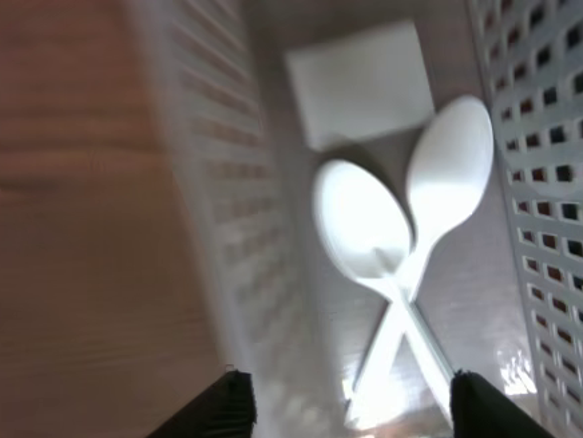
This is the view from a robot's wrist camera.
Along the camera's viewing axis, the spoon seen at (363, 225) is 206 mm out.
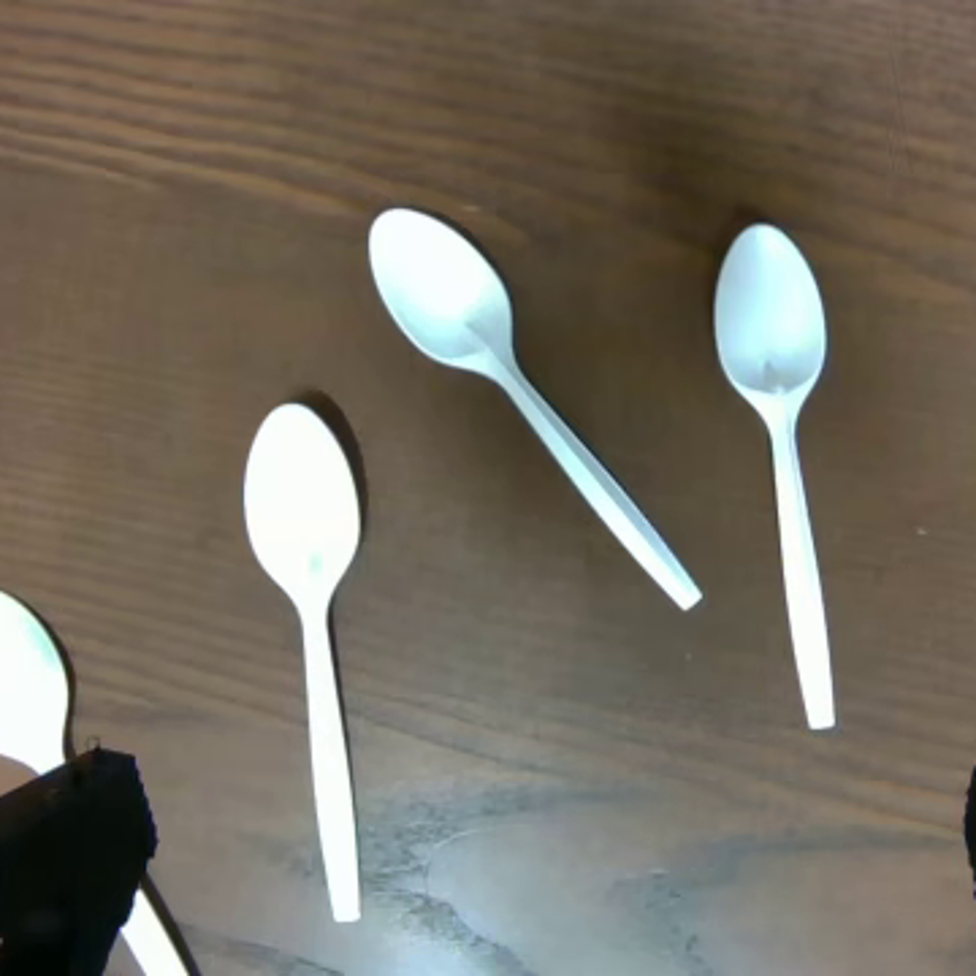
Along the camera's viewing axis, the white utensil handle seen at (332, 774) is 291 mm out.
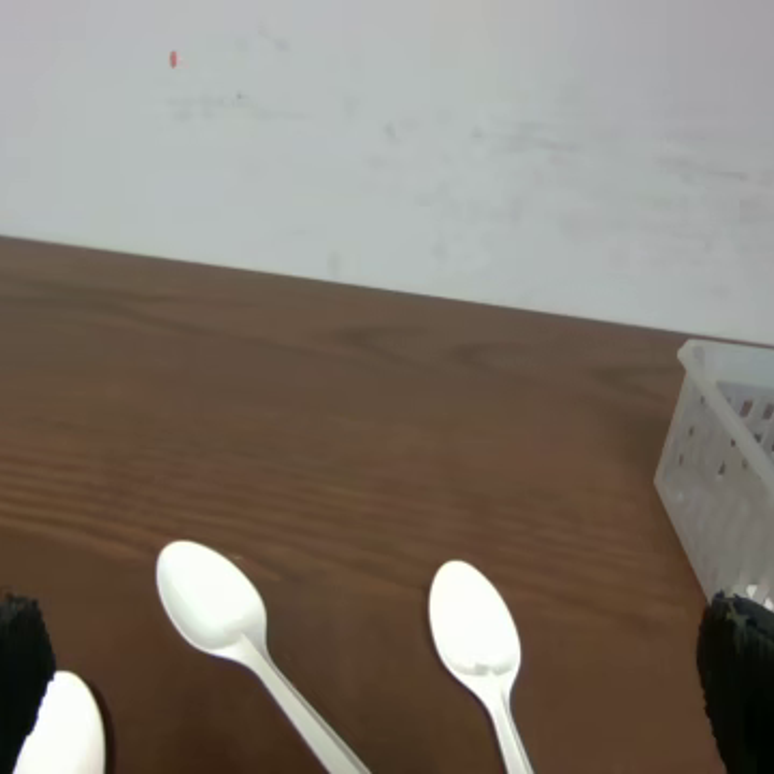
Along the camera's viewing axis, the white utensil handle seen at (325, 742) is 254 mm out.
